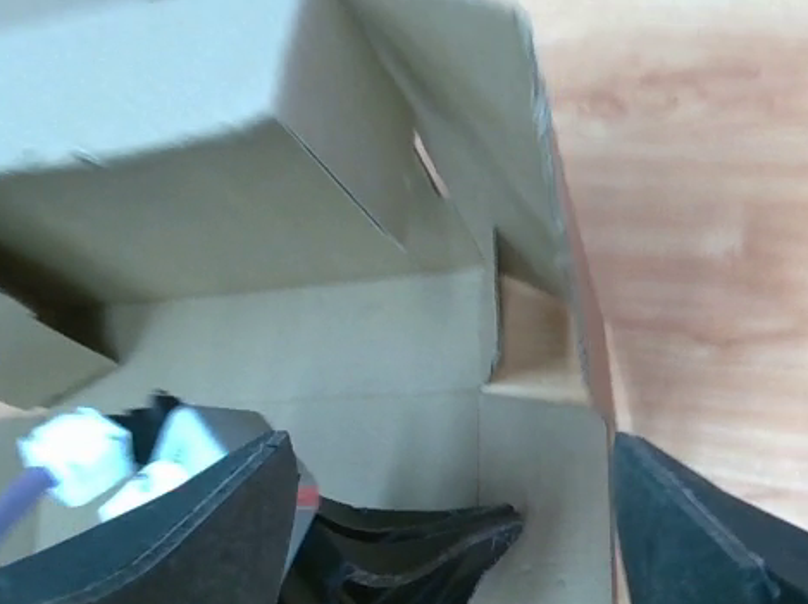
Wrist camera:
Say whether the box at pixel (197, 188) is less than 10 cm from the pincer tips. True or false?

False

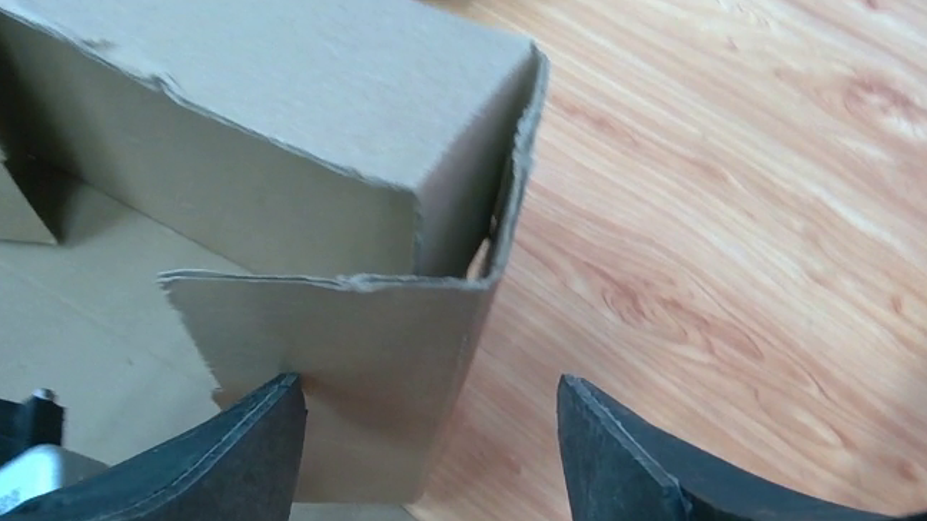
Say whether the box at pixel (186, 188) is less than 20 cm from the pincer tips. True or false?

True

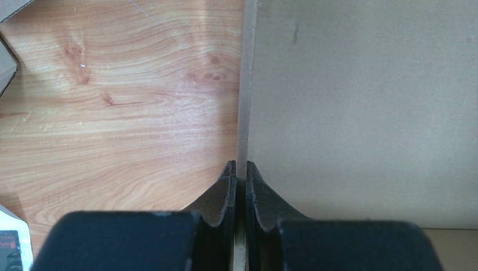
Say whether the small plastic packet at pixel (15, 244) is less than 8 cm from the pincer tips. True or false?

False

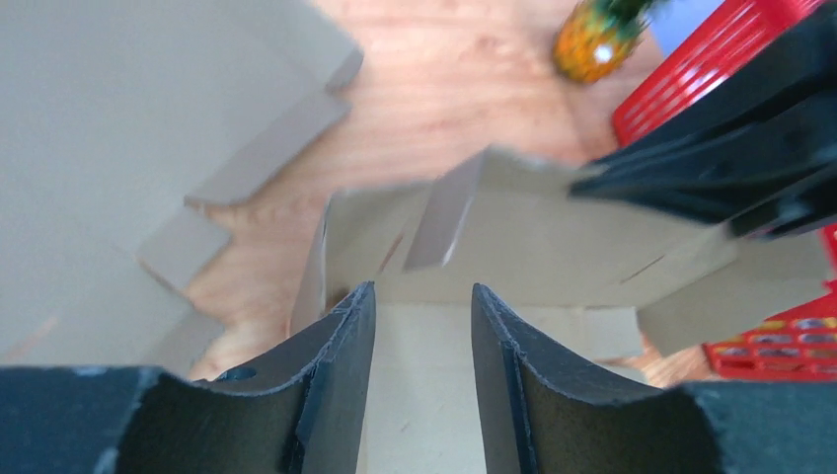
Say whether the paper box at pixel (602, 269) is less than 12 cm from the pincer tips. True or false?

False

